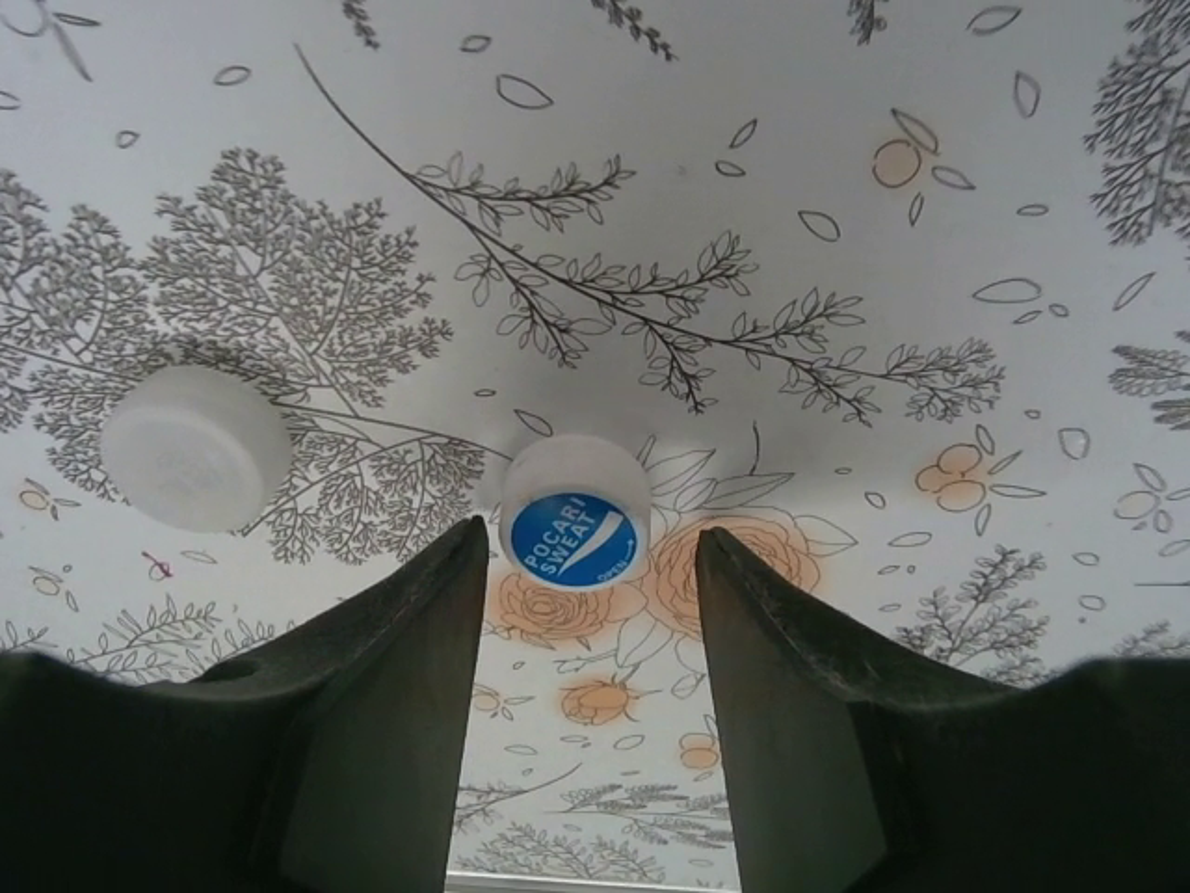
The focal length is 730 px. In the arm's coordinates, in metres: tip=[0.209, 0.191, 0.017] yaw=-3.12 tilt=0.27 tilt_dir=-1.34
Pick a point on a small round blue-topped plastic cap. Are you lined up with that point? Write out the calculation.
Small round blue-topped plastic cap: pixel (573, 531)
Spot straight below the gripper: (590, 537)
Error right in the image: about -0.002 m
Error up in the image: about 0.008 m
Image right, in the arm's axes = (cos(yaw), sin(yaw)) = (cos(-3.12), sin(-3.12)) = (-1.000, -0.022)
Image up, in the arm's axes = (-sin(yaw), cos(yaw)) = (0.022, -1.000)
Move = error right * image right + error up * image up = -0.002 * (-1.000, -0.022) + 0.008 * (0.022, -1.000) = (0.002, -0.008) m
New position = tip + move = (0.209, 0.191) + (0.002, -0.008) = (0.211, 0.183) m
Length of the move = sqrt(0.002^2 + (-0.008)^2) = 0.008 m
Lined up (within 0.02 m)? 0.008 < 0.02, so yes
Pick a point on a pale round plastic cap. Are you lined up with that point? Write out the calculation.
Pale round plastic cap: pixel (196, 447)
Spot straight below the gripper: (590, 537)
Error right in the image: about -0.071 m
Error up in the image: about 0.025 m
Image right, in the arm's axes = (cos(yaw), sin(yaw)) = (cos(-3.12), sin(-3.12)) = (-1.000, -0.022)
Image up, in the arm's axes = (-sin(yaw), cos(yaw)) = (0.022, -1.000)
Move = error right * image right + error up * image up = -0.071 * (-1.000, -0.022) + 0.025 * (0.022, -1.000) = (0.072, -0.023) m
New position = tip + move = (0.209, 0.191) + (0.072, -0.023) = (0.281, 0.168) m
Length of the move = sqrt(0.072^2 + (-0.023)^2) = 0.076 m
Lined up (within 0.02 m)? 0.076 >= 0.02, so no
